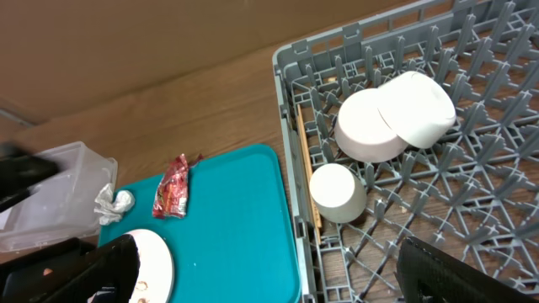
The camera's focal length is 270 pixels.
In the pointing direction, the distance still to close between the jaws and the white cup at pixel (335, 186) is 8.6 inches.
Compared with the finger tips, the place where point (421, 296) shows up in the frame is lower.
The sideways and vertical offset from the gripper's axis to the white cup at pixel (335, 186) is 3.3 inches to the right and 4.3 inches down.
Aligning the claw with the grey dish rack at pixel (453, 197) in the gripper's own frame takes 10.1 inches to the right and 5.7 inches down.
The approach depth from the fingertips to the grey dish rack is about 9.6 inches.
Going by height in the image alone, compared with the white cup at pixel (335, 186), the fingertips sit lower.
